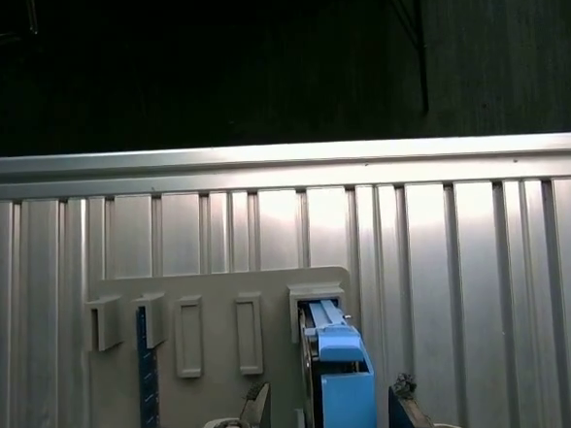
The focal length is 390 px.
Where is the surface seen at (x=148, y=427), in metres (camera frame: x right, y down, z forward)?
(-0.100, 0.155, 0.277)

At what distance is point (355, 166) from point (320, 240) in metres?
0.066

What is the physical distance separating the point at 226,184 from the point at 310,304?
4.50 inches

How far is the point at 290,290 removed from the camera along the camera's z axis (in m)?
0.287

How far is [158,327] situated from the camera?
0.940 feet

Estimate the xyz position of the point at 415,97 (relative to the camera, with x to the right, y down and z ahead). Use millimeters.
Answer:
(365, -328, 1079)

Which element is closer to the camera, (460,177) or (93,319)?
(93,319)

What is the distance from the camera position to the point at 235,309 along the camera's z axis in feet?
0.967

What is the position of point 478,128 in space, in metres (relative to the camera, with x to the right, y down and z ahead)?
(0.544, -0.241, 1.076)

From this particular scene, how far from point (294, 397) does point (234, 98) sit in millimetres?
937

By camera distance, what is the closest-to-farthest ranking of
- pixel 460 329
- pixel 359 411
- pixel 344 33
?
pixel 359 411
pixel 460 329
pixel 344 33

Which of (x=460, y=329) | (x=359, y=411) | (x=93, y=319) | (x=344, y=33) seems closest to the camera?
(x=359, y=411)

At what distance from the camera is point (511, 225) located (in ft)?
1.013

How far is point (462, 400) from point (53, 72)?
127.2cm

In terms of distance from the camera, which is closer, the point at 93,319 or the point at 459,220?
the point at 93,319

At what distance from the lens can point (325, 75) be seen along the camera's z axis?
1.086 m

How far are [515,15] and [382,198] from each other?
112.4 cm

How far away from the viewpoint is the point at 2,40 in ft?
3.654

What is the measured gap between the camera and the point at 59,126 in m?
1.096

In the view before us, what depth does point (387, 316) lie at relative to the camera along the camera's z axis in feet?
1.005

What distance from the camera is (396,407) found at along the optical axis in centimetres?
12.3

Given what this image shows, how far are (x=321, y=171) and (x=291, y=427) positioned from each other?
7.88 inches
